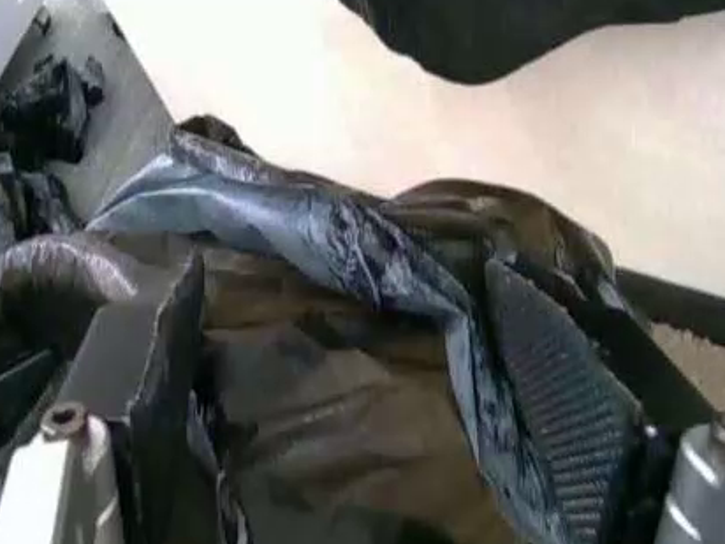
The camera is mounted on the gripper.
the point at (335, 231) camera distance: 11.6 cm
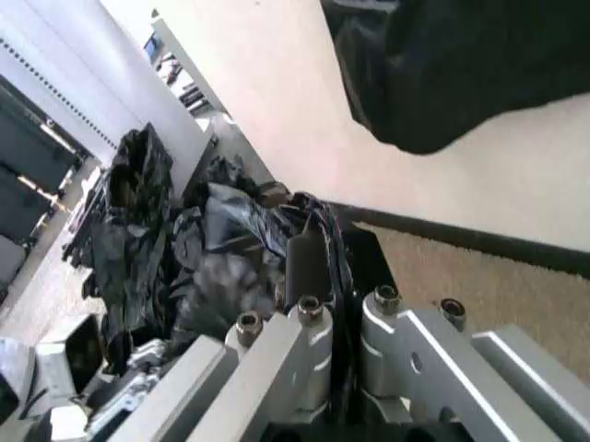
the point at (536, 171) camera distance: 42.1 cm
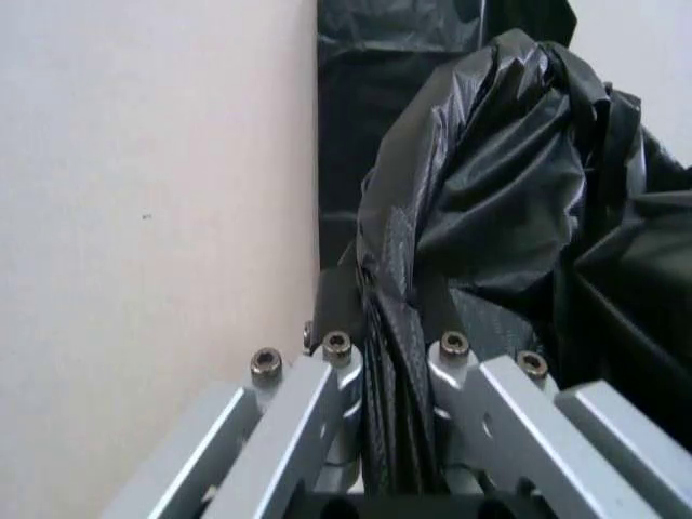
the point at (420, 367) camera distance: 9.2 cm
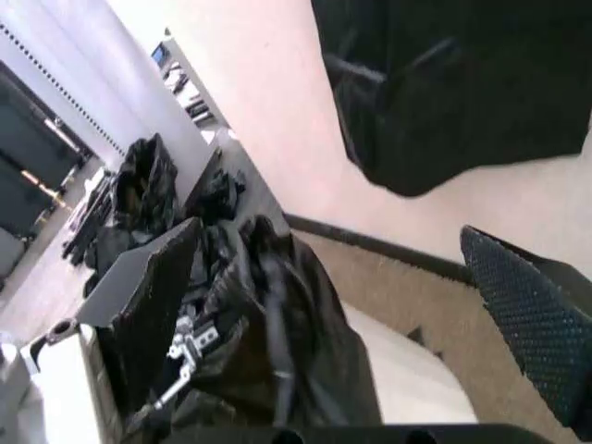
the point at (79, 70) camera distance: 103.0 cm
